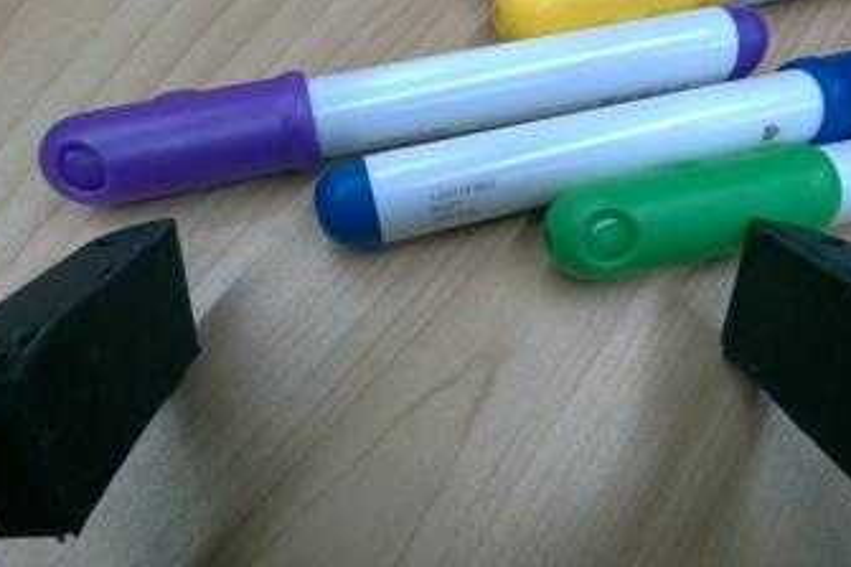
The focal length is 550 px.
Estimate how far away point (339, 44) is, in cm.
11.9
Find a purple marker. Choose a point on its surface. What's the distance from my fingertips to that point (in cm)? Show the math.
Where the fingertips would meet: pixel (449, 238), depth ≈ 10.8 cm
Purple marker: pixel (395, 115), depth ≈ 9.8 cm
Forward = object depth - fingertip depth = 9.8 - 10.8 = -1.0 cm
Right of the fingertips ≈ -1.0 cm
Down from the fingertips ≈ -2.1 cm
Straight-line distance = sqrt(forward^2 + right^2 + down^2) = sqrt((-1.0)^2 + (-1.0)^2 + (-2.1)^2) = 2.5 cm
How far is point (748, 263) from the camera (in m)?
0.081
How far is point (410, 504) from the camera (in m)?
0.087
